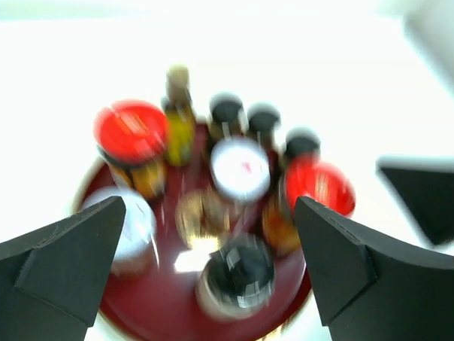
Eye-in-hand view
Horizontally speaking, is the round red tray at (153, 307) right of the tool tip? Reply YES or NO.
NO
How much further along its pointing direction must the tool tip go to reach the level of the black-lidded jar at (225, 105)? Give it in cm. Round it.
19
tool tip to the white-lid jar at (135, 251), distance please
Give it in cm. Round it.
13
Relative to where the hand is now, is the black-lidded jar at (225, 105) left or right?
right
